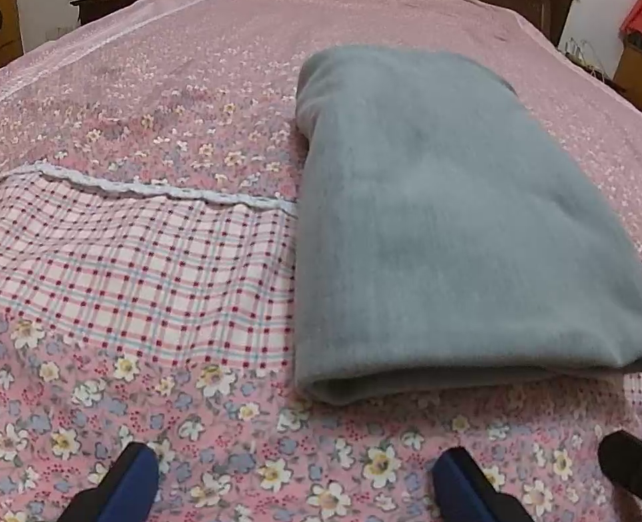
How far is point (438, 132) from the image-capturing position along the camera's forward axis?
177 millimetres

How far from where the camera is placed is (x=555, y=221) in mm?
155

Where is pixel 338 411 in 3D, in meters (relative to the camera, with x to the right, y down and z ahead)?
(0.005, 0.043, 0.113)

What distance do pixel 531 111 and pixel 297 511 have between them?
433 mm

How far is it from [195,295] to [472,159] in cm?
12.8

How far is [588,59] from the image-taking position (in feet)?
5.732

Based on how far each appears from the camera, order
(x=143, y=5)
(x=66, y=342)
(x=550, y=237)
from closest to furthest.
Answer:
(x=66, y=342) < (x=550, y=237) < (x=143, y=5)

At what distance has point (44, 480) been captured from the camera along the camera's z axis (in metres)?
0.080

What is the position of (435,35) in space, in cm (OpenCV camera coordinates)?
(22.6, -45.5, 70.8)

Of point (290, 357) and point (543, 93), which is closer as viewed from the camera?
point (290, 357)

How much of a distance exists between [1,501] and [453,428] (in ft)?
0.442

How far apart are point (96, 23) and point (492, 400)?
0.933 m

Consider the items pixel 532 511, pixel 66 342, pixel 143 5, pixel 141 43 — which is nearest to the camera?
pixel 532 511

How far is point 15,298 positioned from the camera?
116 millimetres

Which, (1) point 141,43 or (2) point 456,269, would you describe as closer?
(2) point 456,269

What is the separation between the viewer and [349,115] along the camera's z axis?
16.3 cm

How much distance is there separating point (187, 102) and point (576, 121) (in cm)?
43.1

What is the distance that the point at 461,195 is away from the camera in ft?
0.486

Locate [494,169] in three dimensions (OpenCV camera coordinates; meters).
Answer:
(0.076, -0.043, 0.169)

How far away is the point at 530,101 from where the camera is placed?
0.415 m

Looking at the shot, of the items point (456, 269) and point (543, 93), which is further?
point (543, 93)

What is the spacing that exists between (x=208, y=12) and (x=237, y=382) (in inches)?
30.63

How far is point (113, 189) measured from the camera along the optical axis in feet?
0.571
